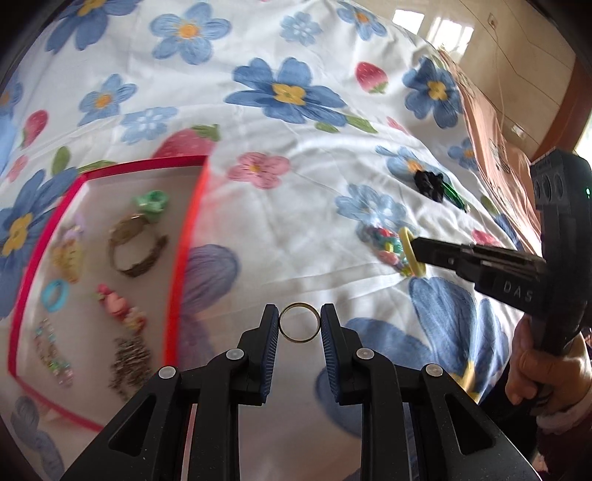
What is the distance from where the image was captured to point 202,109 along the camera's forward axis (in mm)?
339

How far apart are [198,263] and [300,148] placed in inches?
8.98

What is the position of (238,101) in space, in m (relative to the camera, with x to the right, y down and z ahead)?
(-0.126, -0.310, 0.379)

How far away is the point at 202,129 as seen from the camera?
1.010 ft

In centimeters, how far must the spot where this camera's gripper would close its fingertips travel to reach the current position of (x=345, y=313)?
6.0

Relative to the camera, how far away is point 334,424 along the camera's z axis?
0.370ft

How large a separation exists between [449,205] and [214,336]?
399 mm

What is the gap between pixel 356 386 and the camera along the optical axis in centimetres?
6.8

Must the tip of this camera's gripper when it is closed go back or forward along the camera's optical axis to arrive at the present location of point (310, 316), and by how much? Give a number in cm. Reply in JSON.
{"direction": "forward", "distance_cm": 3.9}

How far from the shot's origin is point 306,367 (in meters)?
0.143

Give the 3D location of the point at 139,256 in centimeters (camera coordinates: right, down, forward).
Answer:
(-15.1, 0.3, 17.6)

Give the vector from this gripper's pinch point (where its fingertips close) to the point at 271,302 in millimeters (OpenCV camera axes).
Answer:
(-22, 3, 41)

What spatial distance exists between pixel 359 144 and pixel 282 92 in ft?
0.754

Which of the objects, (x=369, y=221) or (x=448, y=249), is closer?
(x=448, y=249)

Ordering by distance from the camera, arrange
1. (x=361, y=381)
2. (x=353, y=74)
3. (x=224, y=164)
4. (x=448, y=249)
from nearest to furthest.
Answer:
(x=361, y=381) < (x=448, y=249) < (x=224, y=164) < (x=353, y=74)

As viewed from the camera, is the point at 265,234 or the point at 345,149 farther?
the point at 345,149

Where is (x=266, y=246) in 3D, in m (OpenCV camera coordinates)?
(-0.031, -0.007, 0.208)

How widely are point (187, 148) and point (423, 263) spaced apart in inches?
13.18

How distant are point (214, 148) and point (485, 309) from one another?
1.381 feet

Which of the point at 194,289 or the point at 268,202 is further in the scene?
the point at 268,202

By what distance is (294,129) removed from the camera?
1.132ft

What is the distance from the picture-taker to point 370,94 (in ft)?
1.719

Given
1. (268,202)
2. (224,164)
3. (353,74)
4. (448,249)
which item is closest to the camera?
(448,249)

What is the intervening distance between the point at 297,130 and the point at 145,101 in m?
0.328

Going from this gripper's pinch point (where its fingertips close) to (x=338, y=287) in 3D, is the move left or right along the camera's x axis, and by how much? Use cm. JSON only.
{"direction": "right", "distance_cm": 3.3}

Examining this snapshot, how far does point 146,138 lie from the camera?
0.291m

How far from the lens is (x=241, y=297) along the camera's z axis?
0.170 m
